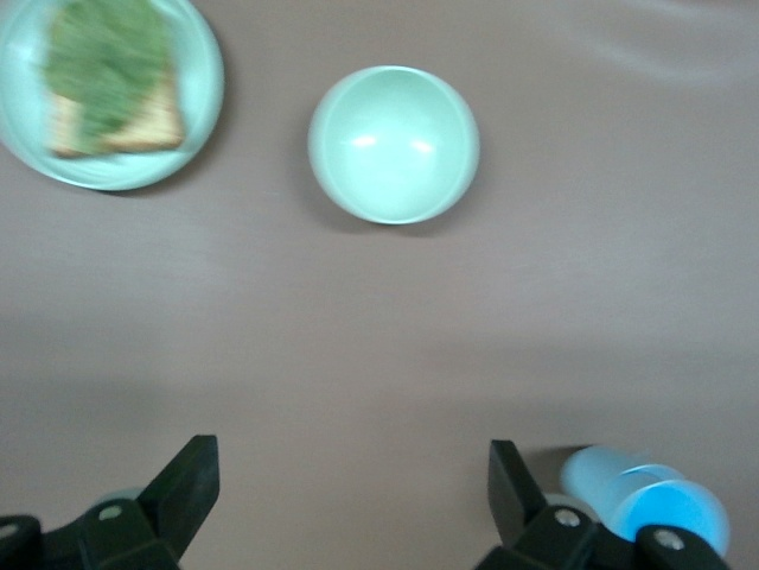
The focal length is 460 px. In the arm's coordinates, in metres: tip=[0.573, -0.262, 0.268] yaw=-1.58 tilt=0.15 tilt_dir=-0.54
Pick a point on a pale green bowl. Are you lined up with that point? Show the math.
Pale green bowl: at (394, 139)
Going straight down, the gripper lands at: (351, 367)
Gap right in the picture ≈ 0.042 m
Gap up in the picture ≈ 0.213 m
Picture right, in the arm's axes = (cos(yaw), sin(yaw)) = (cos(-1.58), sin(-1.58)) = (-0.009, -1.000)
Picture up, in the arm's axes = (-sin(yaw), cos(yaw)) = (1.000, -0.009)
Move = gap right × picture right + gap up × picture up = 0.042 × (-0.009, -1.000) + 0.213 × (1.000, -0.009) = (0.213, -0.044) m
Goal = tip + move = (0.573, -0.262) + (0.213, -0.044) = (0.786, -0.306) m
Distance to move = √(0.213² + (-0.044)²) = 0.217 m
Lined up (within 0.02 m)? 0.217 ≥ 0.02, so no
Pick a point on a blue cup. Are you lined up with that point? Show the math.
Blue cup: at (631, 493)
Going straight down, the gripper lands at: (351, 367)
Gap right in the picture ≈ 0.212 m
Gap up in the picture ≈ -0.088 m
Picture right, in the arm's axes = (cos(yaw), sin(yaw)) = (cos(-1.58), sin(-1.58)) = (-0.009, -1.000)
Picture up, in the arm's axes = (-sin(yaw), cos(yaw)) = (1.000, -0.009)
Move = gap right × picture right + gap up × picture up = 0.212 × (-0.009, -1.000) + (-0.088) × (1.000, -0.009) = (-0.090, -0.211) m
Goal = tip + move = (0.573, -0.262) + (-0.090, -0.211) = (0.483, -0.473) m
Distance to move = √((-0.090)² + (-0.211)²) = 0.229 m
Lined up (within 0.02 m)? 0.229 ≥ 0.02, so no
